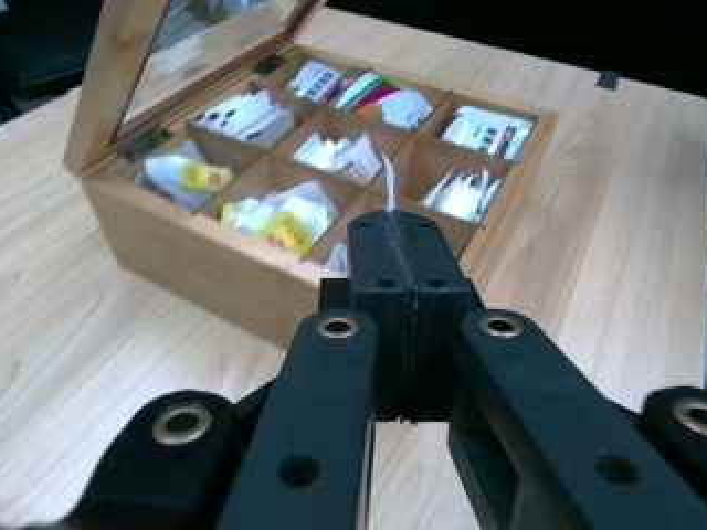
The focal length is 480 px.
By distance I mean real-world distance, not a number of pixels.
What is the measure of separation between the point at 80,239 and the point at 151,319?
100mm

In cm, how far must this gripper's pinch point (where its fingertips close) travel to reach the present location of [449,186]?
20.2

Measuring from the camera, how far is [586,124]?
1.581ft

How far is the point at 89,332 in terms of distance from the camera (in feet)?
0.955

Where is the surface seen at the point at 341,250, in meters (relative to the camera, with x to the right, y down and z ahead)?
(-0.007, -0.008, 0.264)

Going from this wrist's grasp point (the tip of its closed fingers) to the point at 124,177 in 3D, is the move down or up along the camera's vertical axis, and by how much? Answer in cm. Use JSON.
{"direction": "up", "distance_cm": 5.3}

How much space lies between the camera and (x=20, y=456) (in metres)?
0.240

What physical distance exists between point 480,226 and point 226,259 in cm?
13.6

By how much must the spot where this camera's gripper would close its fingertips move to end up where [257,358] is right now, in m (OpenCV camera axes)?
(-0.067, 0.053, 0.171)

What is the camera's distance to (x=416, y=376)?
8.7 centimetres

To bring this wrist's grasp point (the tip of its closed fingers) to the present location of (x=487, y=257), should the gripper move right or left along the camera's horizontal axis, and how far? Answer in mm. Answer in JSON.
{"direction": "right", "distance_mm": 58}

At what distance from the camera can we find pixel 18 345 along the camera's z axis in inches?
11.17

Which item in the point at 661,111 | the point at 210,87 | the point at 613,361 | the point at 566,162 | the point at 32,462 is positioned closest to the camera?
the point at 32,462

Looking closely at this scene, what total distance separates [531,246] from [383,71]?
17.9 cm

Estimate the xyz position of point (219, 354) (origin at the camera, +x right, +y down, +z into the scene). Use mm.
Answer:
(-79, 53, 284)

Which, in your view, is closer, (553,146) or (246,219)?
(246,219)

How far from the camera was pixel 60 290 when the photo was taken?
0.314m

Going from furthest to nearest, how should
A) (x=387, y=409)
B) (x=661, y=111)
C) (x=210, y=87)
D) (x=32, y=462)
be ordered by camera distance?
(x=661, y=111) > (x=210, y=87) > (x=32, y=462) > (x=387, y=409)

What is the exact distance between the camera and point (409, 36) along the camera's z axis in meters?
0.617

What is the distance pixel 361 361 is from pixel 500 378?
0.019m

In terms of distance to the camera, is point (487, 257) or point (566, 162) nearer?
point (487, 257)

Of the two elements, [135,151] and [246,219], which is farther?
[135,151]

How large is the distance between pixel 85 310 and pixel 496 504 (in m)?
0.304

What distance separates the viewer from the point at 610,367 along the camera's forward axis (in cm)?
28.6

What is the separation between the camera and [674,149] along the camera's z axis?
1.494 ft

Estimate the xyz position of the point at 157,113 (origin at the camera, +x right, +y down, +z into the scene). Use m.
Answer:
(-0.125, -0.097, 0.306)

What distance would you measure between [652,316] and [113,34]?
0.342 m
